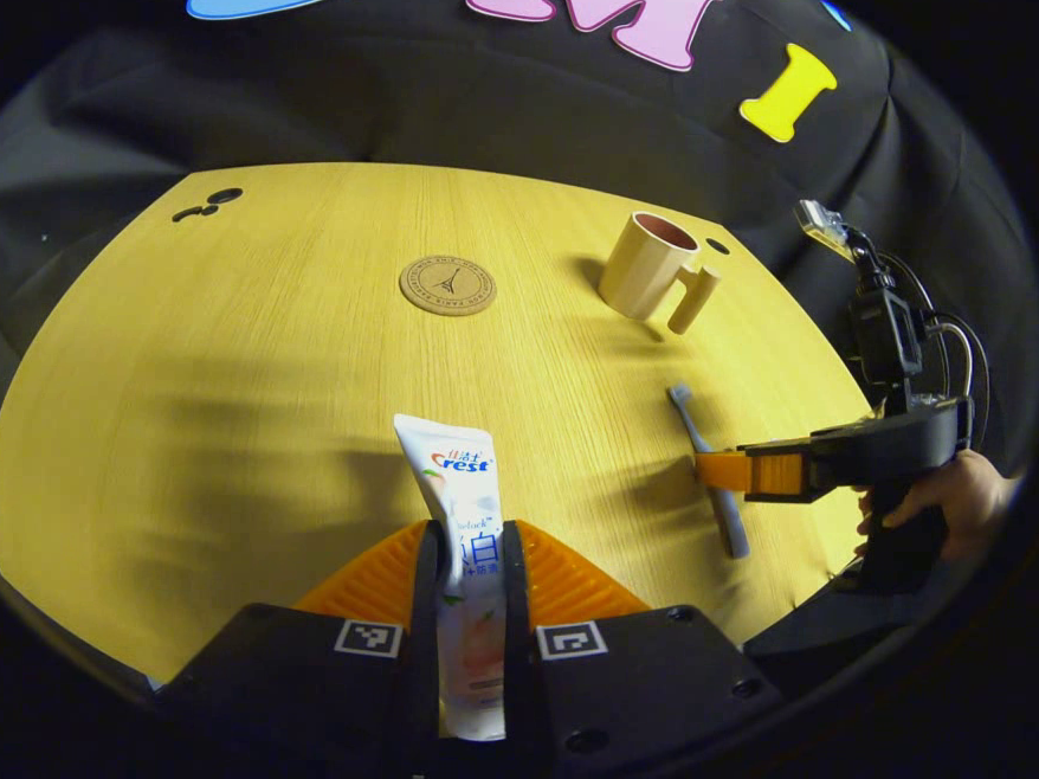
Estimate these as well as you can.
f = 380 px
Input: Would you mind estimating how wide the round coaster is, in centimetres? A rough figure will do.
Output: 9 cm
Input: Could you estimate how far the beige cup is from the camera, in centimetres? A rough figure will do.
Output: 31 cm
